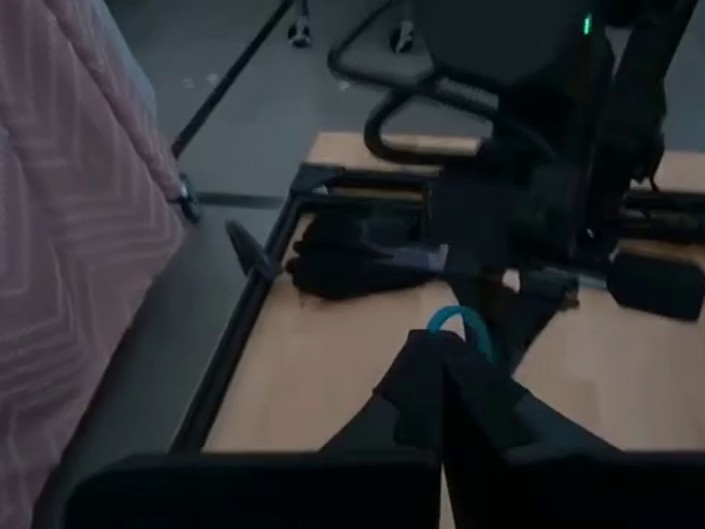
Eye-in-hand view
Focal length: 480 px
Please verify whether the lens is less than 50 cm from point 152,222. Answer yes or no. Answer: No.
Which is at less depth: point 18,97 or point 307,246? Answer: Point 307,246.
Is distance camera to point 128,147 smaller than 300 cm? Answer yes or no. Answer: Yes.
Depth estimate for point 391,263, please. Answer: 52.4 cm.
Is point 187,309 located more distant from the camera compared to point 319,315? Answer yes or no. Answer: Yes.
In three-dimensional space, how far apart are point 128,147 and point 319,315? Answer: 85.3 cm.
